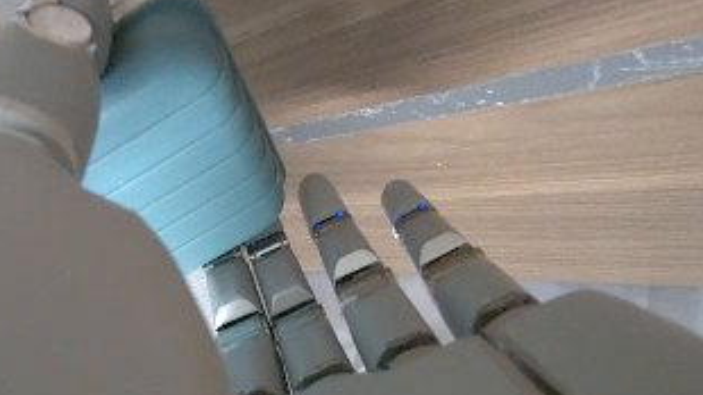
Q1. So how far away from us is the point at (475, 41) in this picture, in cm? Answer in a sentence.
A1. From the lens, the point at (475, 41) is about 21.0 centimetres away.

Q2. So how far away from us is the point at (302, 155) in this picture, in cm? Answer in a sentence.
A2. From the lens, the point at (302, 155) is about 31.6 centimetres away.

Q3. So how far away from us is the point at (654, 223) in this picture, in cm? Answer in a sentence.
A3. From the lens, the point at (654, 223) is about 32.9 centimetres away.

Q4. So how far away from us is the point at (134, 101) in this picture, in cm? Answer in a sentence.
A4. From the lens, the point at (134, 101) is about 11.1 centimetres away.

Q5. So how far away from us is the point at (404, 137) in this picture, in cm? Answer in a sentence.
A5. From the lens, the point at (404, 137) is about 28.1 centimetres away.

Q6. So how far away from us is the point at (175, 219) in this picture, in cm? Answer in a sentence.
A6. From the lens, the point at (175, 219) is about 13.4 centimetres away.

